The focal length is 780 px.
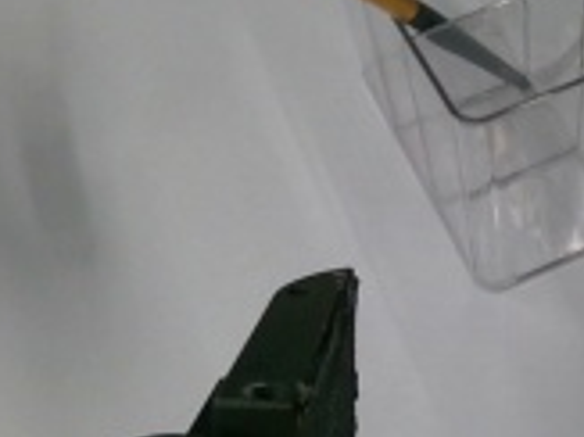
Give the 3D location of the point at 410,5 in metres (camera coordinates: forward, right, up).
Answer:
(0.210, 0.032, 0.057)

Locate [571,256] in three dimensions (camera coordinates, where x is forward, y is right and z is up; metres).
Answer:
(0.259, 0.097, -0.013)

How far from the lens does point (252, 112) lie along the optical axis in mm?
340

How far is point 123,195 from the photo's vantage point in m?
0.331

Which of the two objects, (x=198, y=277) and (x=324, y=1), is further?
(x=324, y=1)

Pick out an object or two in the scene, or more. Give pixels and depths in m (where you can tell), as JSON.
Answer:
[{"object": "clear container", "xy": [564, 202]}, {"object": "brush", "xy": [417, 12], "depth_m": 0.214}]

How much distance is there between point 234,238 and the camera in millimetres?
303

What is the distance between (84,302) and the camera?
0.304m

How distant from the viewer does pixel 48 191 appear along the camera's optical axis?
34.2 centimetres

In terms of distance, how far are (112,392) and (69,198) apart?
0.309 feet

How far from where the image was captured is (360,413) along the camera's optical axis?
9.74 inches

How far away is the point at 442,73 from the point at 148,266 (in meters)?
0.136

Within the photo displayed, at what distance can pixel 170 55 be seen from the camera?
374 millimetres

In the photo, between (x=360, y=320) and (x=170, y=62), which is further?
(x=170, y=62)

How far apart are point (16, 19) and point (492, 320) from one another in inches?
11.29

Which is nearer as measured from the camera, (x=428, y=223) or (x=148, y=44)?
(x=428, y=223)

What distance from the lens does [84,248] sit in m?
0.319

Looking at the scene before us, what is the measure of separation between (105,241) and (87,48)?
11.5 centimetres
